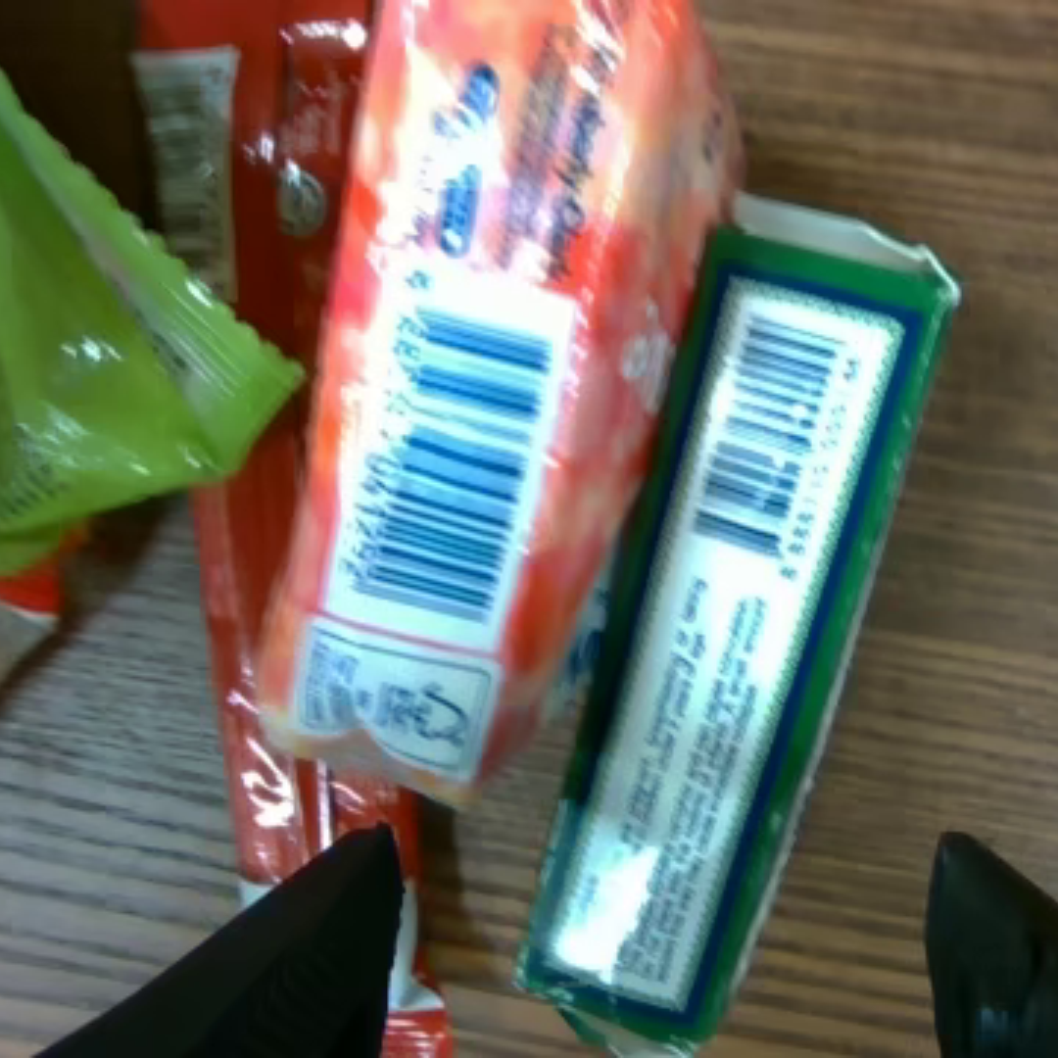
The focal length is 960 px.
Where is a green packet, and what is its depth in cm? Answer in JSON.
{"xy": [824, 298], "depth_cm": 9.4}
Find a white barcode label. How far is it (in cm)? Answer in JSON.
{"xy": [445, 474], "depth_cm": 8.0}
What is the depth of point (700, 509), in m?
0.100
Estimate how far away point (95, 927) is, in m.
0.156
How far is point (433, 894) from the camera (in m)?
0.149
